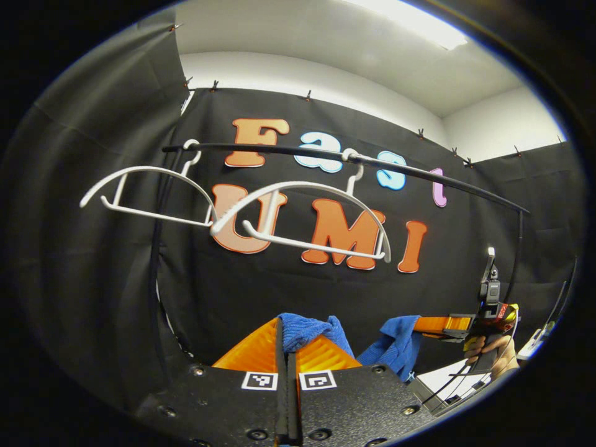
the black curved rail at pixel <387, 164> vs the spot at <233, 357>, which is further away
It would be the black curved rail at pixel <387, 164>.
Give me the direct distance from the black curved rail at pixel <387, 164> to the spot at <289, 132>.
That's roughly 72.6 centimetres.
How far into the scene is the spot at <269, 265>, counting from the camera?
Approximately 82.8 centimetres.
